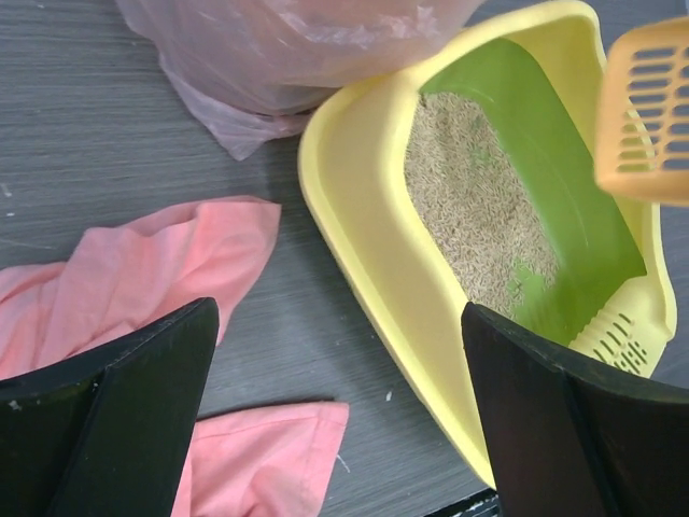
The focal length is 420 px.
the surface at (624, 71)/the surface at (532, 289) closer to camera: The surface at (624, 71).
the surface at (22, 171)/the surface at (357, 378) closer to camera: The surface at (22, 171).
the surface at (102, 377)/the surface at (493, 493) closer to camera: The surface at (102, 377).
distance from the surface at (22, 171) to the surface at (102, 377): 12.0 in.
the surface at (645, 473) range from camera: 2.4 in.
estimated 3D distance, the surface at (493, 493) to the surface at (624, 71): 15.2 in.
